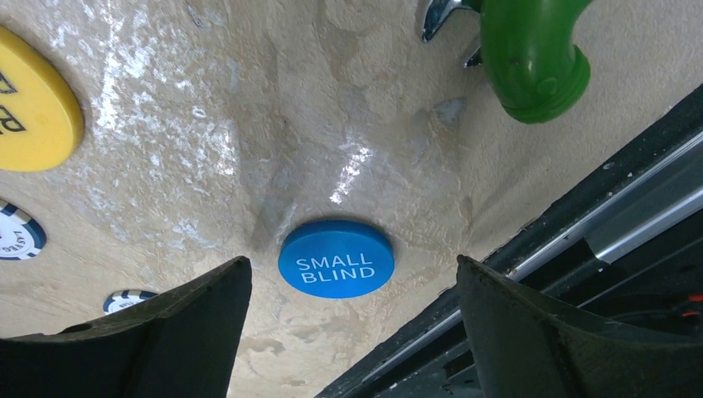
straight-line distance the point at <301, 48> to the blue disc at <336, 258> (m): 0.08
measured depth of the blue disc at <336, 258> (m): 0.15
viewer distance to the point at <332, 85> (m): 0.10
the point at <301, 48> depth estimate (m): 0.09
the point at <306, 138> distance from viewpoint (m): 0.11
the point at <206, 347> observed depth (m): 0.10
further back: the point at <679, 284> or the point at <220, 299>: point at <679, 284>
